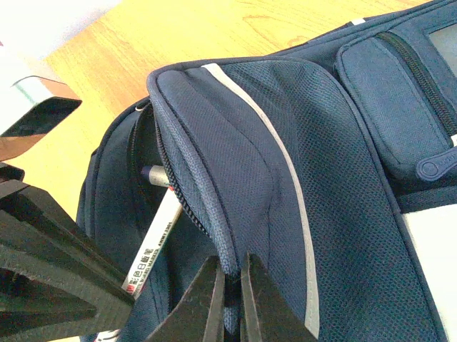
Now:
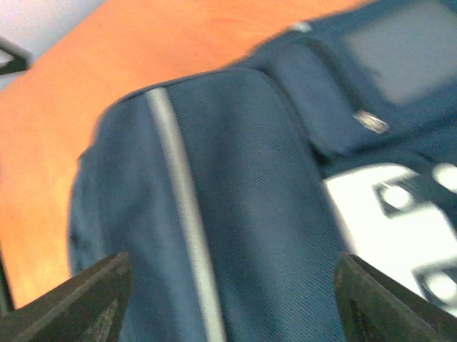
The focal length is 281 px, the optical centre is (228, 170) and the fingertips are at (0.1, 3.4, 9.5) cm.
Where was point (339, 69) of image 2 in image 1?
[423, 71]
